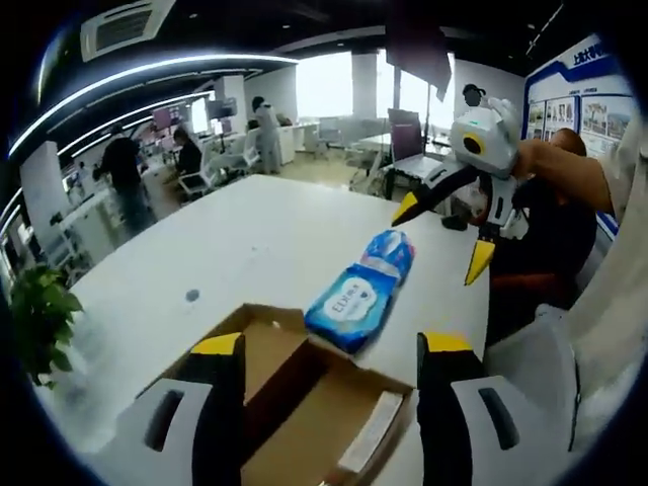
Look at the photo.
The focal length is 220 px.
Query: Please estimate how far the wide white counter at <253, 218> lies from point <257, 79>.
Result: About 6.36 m
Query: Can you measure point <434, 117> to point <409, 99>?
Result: About 0.74 m
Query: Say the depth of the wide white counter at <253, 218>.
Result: About 0.71 m
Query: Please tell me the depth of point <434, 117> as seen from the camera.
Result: About 3.21 m
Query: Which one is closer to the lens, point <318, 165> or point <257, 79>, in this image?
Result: Point <318, 165>
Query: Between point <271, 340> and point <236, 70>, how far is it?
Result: About 6.55 m
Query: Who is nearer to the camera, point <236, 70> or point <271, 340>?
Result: Point <271, 340>
